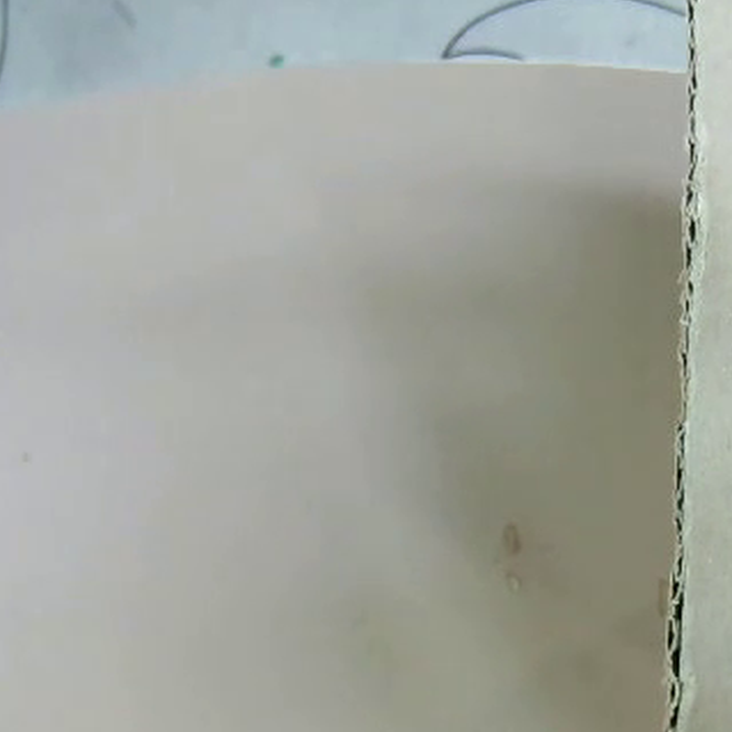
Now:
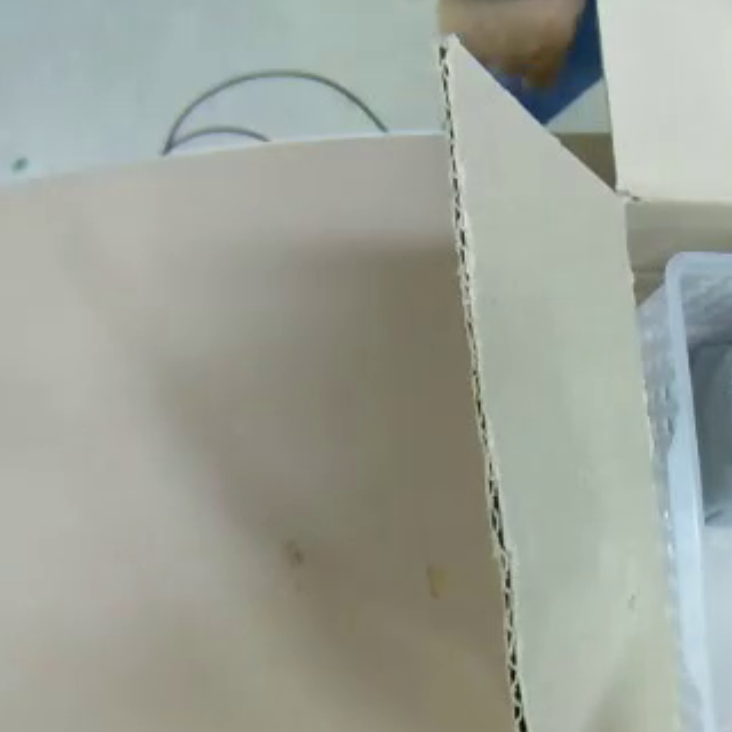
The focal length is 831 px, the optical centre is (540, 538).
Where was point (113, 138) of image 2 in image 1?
[371, 50]
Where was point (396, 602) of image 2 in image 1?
[587, 599]
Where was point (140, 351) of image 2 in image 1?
[348, 268]
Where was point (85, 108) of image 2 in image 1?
[345, 16]
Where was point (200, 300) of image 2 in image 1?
[423, 223]
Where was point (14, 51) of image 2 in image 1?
out of view
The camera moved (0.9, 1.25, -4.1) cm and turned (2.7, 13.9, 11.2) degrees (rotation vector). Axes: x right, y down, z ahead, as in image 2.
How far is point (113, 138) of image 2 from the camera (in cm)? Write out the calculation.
Match in image 1: (371, 50)
Lens distortion: too large to triangulate
Estimated depth ≈ 106.4 cm
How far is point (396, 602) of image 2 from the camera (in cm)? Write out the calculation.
Match in image 1: (587, 599)
Lens distortion: small
With the camera's turn undone = (587, 599) rotated by (-2.7, -13.9, -11.2) degrees = (400, 649)
Disparity in y = 649 - 602 = 47 px
Pixels from centre = 649 - 538 = 111 px
Depth = (focal length * move down - pixels from centre * move ahead) / disparity = (831 * 1.25 - 111 * (-4.1)) / 47 = (1038.75 - (-455.1)) / 47 = 1493.85 / 47 = 31.8 cm
